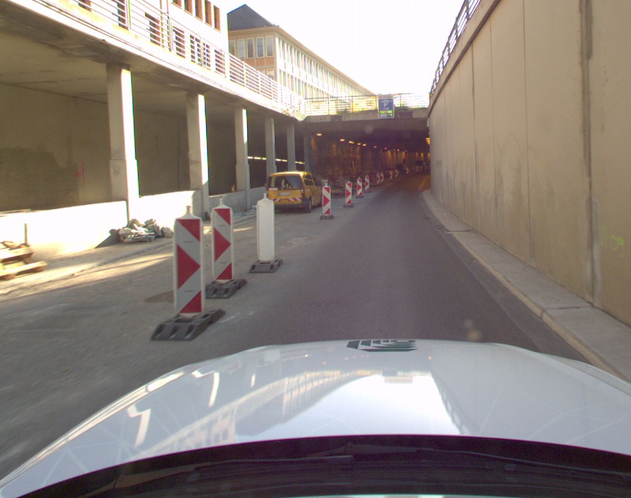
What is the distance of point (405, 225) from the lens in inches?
497

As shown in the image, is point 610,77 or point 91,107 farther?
point 91,107

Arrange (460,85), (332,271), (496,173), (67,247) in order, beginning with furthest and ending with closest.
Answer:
(460,85) → (67,247) → (496,173) → (332,271)

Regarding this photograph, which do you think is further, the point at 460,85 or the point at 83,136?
the point at 83,136

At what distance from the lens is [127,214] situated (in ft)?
37.3

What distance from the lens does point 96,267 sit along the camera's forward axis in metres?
8.56

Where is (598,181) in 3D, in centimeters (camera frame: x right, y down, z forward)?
(297, -67, 395)

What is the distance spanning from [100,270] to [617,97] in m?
8.18

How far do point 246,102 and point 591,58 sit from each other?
1647 centimetres

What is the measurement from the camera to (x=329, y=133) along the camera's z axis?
107 ft

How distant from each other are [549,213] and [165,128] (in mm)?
20297

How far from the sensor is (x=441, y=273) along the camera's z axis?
662 cm

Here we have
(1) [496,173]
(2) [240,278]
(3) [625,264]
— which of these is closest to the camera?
(3) [625,264]

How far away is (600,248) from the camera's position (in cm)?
407

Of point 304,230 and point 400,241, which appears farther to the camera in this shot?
point 304,230

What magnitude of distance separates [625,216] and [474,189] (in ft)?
22.8

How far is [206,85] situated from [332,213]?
6344 mm

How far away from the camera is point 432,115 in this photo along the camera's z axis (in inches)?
876

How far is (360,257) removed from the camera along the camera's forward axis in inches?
321

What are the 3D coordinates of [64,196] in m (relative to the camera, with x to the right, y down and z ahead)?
(-8.58, -1.95, 15.95)

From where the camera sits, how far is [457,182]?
43.3ft

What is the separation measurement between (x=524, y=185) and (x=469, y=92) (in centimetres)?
480

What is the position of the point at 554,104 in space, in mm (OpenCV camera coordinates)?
(3073, -1801, 4779)
